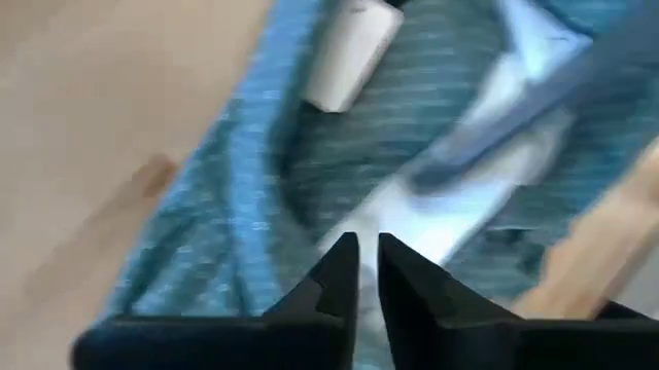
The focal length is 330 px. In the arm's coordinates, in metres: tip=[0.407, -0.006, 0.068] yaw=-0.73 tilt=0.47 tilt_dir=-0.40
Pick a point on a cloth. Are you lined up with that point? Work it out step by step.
Cloth: pixel (289, 162)
Spot straight below the gripper: (301, 206)
Error right in the picture ≈ -0.005 m
Error up in the picture ≈ 0.021 m
Picture right, in the arm's axes = (cos(yaw), sin(yaw)) = (cos(-0.73), sin(-0.73)) = (0.745, -0.667)
Picture up, in the arm's axes = (-sin(yaw), cos(yaw)) = (0.667, 0.745)
Move = error right · picture right + error up · picture up = -0.005 · (0.745, -0.667) + 0.021 · (0.667, 0.745) = (0.010, 0.019) m
New position = tip + move = (0.407, -0.006) + (0.010, 0.019) = (0.417, 0.013) m
Length of the move = √(0.010² + 0.019²) = 0.021 m
Lined up (within 0.02 m)? 0.021 ≥ 0.02, so no
